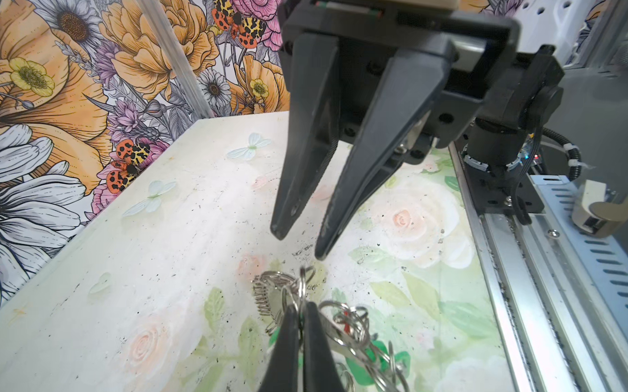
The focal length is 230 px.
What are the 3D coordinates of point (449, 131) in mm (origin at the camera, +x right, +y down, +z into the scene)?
(68, -31, 119)

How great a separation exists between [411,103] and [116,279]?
0.47 metres

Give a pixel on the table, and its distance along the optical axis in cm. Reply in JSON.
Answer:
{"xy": [142, 239], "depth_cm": 40.7}

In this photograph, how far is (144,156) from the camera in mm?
622

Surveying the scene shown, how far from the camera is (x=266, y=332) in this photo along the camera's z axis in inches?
10.40

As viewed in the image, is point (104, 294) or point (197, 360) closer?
point (197, 360)

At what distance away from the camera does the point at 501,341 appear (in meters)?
0.23

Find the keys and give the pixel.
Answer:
(366,365)

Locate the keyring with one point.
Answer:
(271,296)

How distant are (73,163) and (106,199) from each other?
0.10m

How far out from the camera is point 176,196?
47.6cm

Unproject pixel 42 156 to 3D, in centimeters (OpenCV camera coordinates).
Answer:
(-54.3, -7.3, 42.2)

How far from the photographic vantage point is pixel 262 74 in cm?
67.9

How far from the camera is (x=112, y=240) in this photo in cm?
42.2

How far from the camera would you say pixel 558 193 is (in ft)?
1.04

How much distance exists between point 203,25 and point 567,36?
747mm

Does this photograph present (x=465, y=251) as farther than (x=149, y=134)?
No

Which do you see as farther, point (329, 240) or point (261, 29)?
point (261, 29)

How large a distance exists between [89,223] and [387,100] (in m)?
0.65

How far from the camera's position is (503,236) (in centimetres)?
29.4
